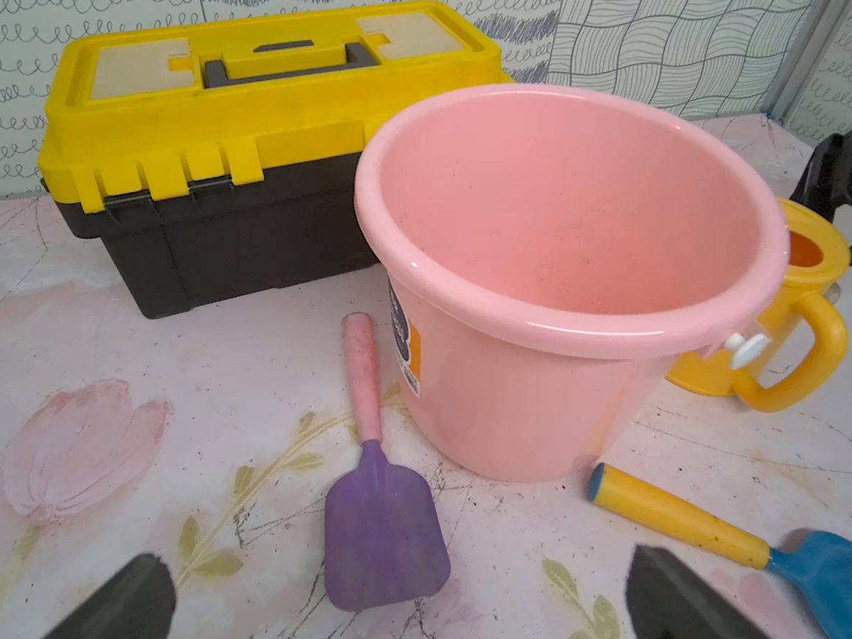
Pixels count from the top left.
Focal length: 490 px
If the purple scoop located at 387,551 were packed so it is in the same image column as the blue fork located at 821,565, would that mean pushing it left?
no
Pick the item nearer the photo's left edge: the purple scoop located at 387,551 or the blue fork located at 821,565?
the purple scoop
